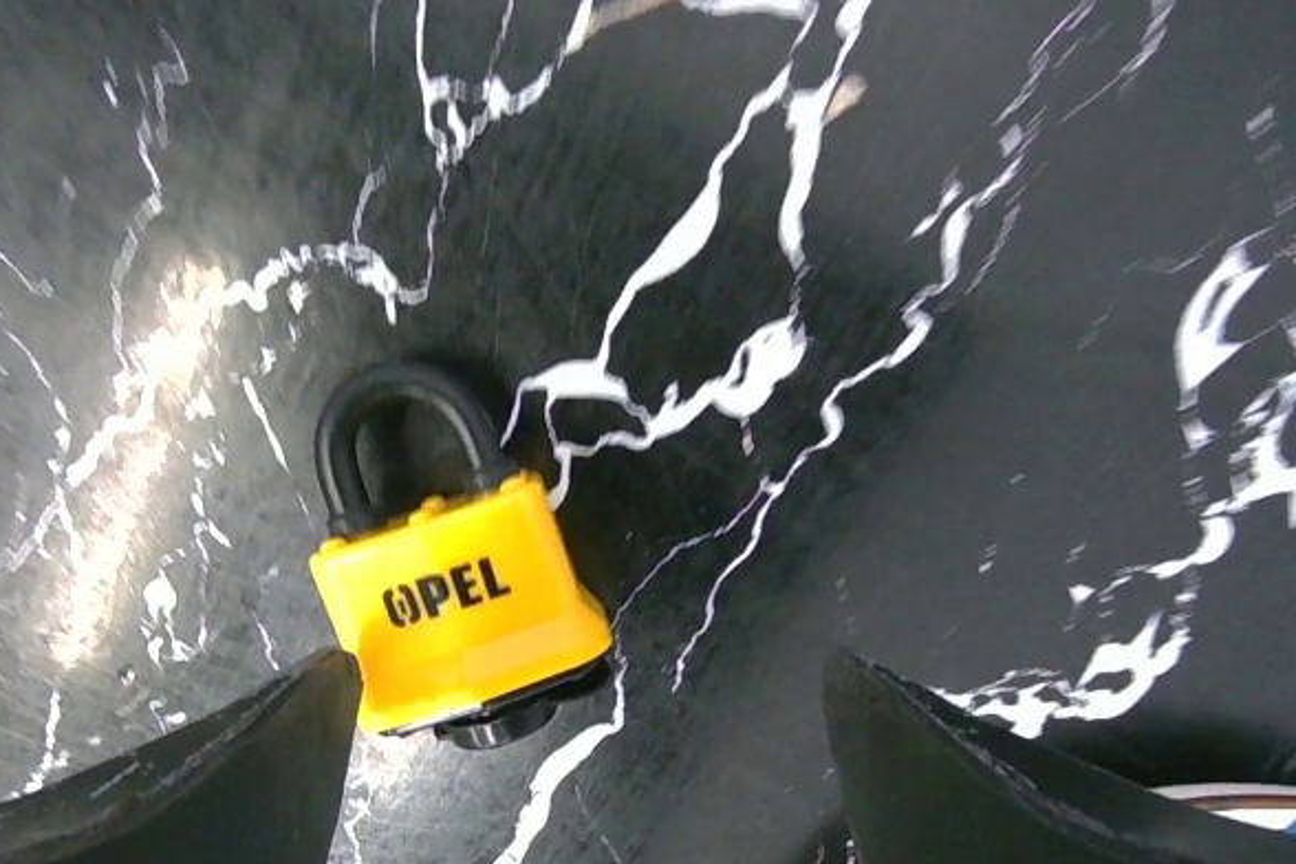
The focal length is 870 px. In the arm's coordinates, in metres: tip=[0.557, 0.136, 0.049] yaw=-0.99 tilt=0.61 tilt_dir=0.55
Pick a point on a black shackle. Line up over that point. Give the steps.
Black shackle: pixel (402, 380)
Spot straight below the gripper: (588, 635)
Offset right in the image: about -0.034 m
Offset up in the image: about 0.045 m
Image right, in the arm's axes = (cos(yaw), sin(yaw)) = (cos(-0.99), sin(-0.99)) = (0.549, -0.836)
Image up, in the arm's axes = (-sin(yaw), cos(yaw)) = (0.836, 0.549)
Move = offset right * image right + offset up * image up = -0.034 * (0.549, -0.836) + 0.045 * (0.836, 0.549) = (0.019, 0.053) m
Goal = tip + move = (0.557, 0.136) + (0.019, 0.053) = (0.576, 0.189) m
Distance to move = sqrt(0.019^2 + 0.053^2) = 0.056 m
Already lined up (within 0.02 m)? 0.056 >= 0.02, so no
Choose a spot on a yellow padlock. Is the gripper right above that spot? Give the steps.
Yellow padlock: pixel (461, 607)
Spot straight below the gripper: (588, 635)
Offset right in the image: about -0.022 m
Offset up in the image: about 0.006 m
Image right, in the arm's axes = (cos(yaw), sin(yaw)) = (cos(-0.99), sin(-0.99)) = (0.549, -0.836)
Image up, in the arm's axes = (-sin(yaw), cos(yaw)) = (0.836, 0.549)
Move = offset right * image right + offset up * image up = -0.022 * (0.549, -0.836) + 0.006 * (0.836, 0.549) = (-0.007, 0.022) m
Goal = tip + move = (0.557, 0.136) + (-0.007, 0.022) = (0.550, 0.158) m
Distance to move = sqrt((-0.007)^2 + 0.022^2) = 0.023 m
Lined up (within 0.02 m)? 0.023 >= 0.02, so no
